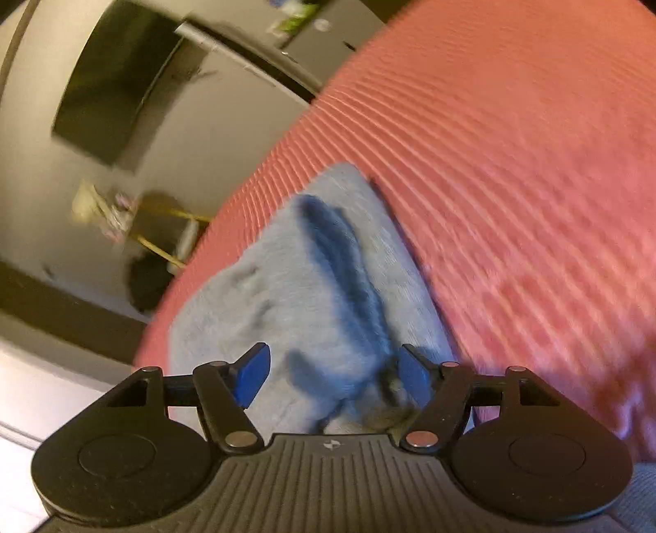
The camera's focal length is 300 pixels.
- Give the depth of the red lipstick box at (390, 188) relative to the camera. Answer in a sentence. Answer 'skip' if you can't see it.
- skip
- What is the distance between the bedspread at (513, 184) and the surface at (114, 176), measured point to point? Answer in a sentence. Answer 'skip' if you can't see it.
- They're about 2.187 m apart.
- Is the surface at (200, 88) more remote from the camera than the surface at (446, 244)? True or false?
- True
